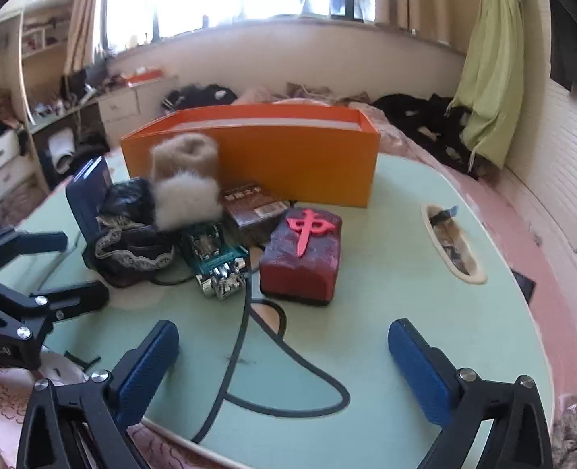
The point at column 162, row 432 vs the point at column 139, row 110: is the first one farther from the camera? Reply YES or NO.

NO

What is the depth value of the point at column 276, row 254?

approx. 4.8 in

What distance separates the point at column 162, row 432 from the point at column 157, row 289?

approx. 3.4 in

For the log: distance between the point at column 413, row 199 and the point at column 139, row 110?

approx. 58.8 in

